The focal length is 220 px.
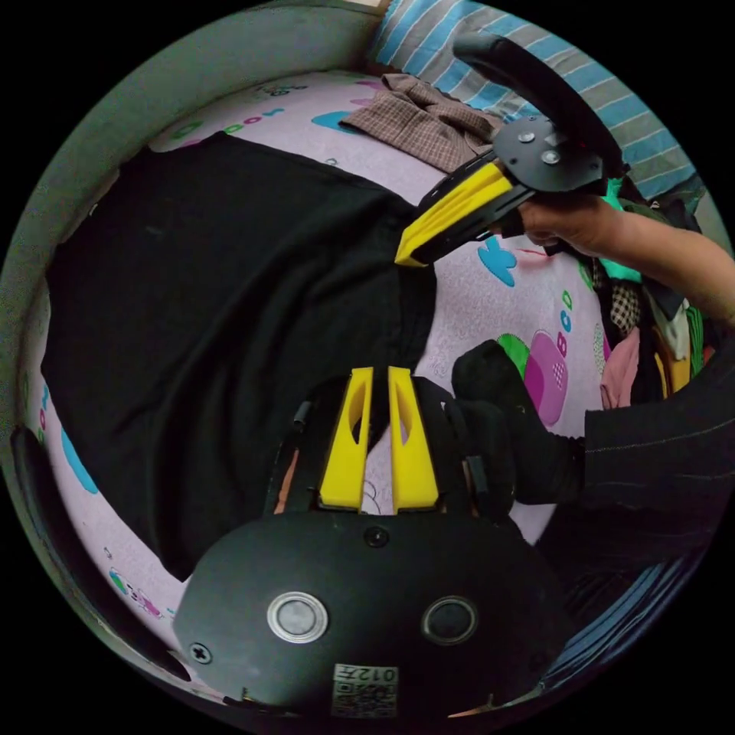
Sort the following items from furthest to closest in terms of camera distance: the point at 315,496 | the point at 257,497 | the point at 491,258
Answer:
the point at 491,258, the point at 257,497, the point at 315,496

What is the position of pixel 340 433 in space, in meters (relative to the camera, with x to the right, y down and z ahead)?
(-0.012, 0.024, 0.084)

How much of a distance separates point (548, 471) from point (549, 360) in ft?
0.576

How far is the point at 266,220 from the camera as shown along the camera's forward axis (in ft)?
0.557

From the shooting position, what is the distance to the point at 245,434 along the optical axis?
15.4 centimetres

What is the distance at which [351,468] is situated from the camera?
0.071 meters

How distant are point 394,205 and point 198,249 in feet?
0.692

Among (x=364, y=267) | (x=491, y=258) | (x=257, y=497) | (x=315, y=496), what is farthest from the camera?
(x=491, y=258)

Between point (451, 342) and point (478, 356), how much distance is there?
0.110ft

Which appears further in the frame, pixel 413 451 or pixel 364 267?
pixel 364 267

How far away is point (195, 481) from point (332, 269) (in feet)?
0.745

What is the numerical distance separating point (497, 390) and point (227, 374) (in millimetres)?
227

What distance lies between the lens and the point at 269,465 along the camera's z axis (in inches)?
6.10

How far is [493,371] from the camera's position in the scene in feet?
0.569

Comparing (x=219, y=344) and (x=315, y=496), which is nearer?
(x=315, y=496)

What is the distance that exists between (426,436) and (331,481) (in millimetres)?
41

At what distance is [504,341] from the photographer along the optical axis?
0.726 ft

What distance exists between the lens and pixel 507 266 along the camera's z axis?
0.788 ft

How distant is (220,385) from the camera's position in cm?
15.3

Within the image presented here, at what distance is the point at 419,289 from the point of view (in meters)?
0.199

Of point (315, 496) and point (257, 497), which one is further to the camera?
point (257, 497)

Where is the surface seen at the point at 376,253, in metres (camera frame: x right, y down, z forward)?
(0.007, -0.116, 0.190)

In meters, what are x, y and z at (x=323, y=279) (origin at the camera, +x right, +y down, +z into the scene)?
(-0.041, -0.083, 0.177)
